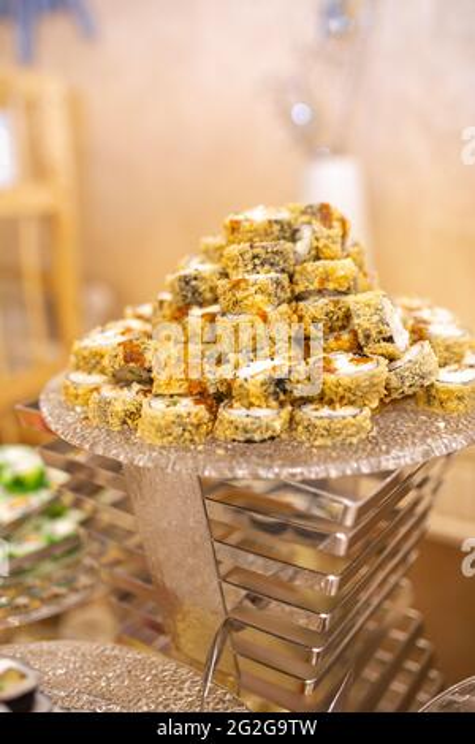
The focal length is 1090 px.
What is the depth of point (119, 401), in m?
0.640
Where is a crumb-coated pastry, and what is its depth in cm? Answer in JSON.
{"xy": [330, 425], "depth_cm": 60.4}
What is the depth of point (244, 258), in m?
0.681
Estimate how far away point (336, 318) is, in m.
0.670
